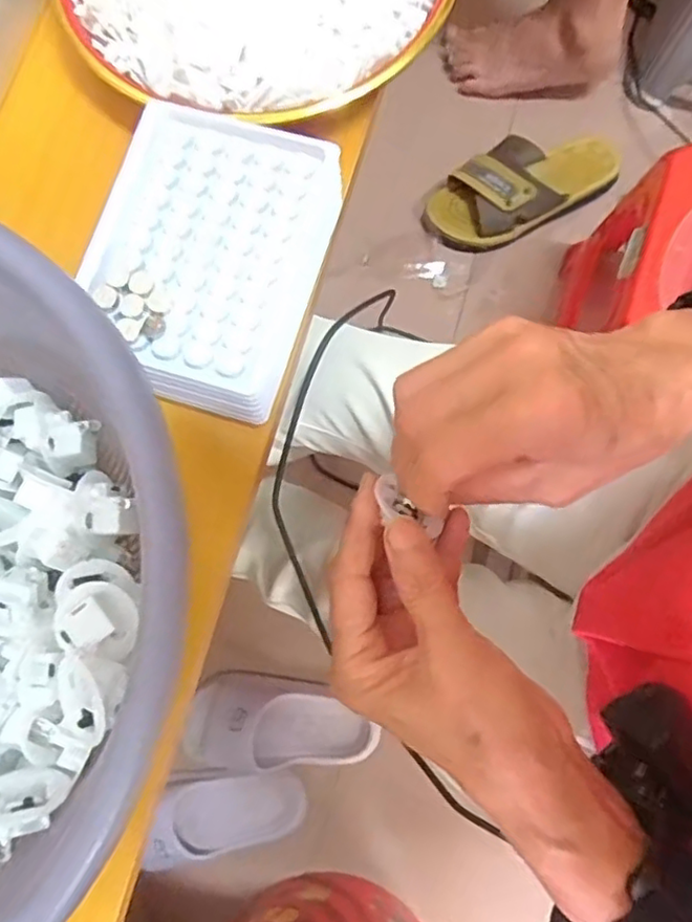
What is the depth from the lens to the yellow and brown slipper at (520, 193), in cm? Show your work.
Edge pixels: (428, 233), (603, 140)
True size across the line of sight ≈ 26.4 cm
Size in pixels = √((603 − 428)² + (233 − 140)²) = 198 px
Focal length ≈ 650 px
Depth = focal length × true size / size in pixels = 650 × 26.4 / 198 = 86.7 cm
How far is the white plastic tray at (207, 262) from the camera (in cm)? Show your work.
Edge pixels: (252, 125), (157, 396)
True size across the line of sight ≈ 13.6 cm
Size in pixels = √((252 − 157)² + (396 − 125)²) = 287 px
Depth = focal length × true size / size in pixels = 650 × 13.6 / 287 = 30.8 cm
